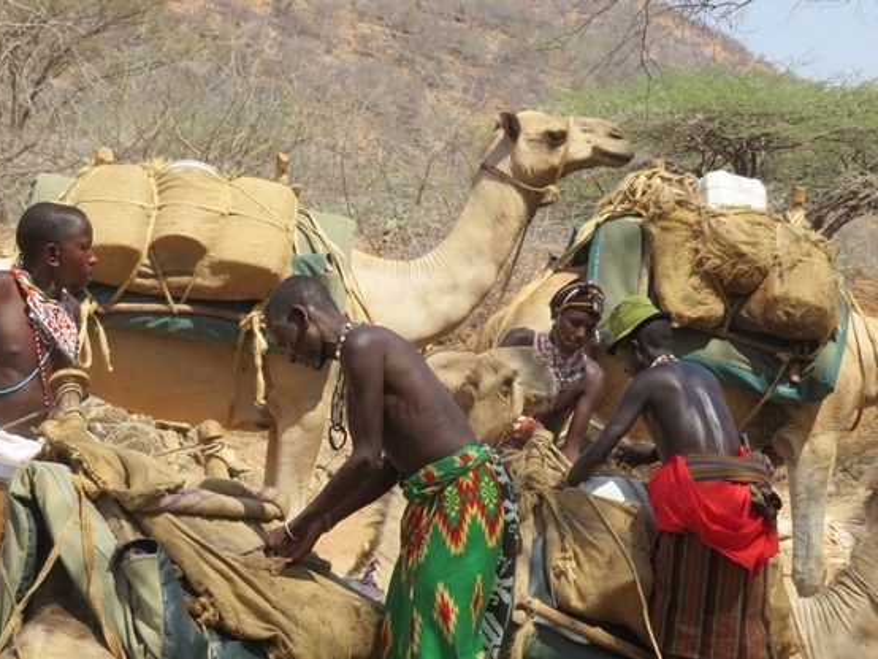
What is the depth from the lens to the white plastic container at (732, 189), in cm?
1728.1
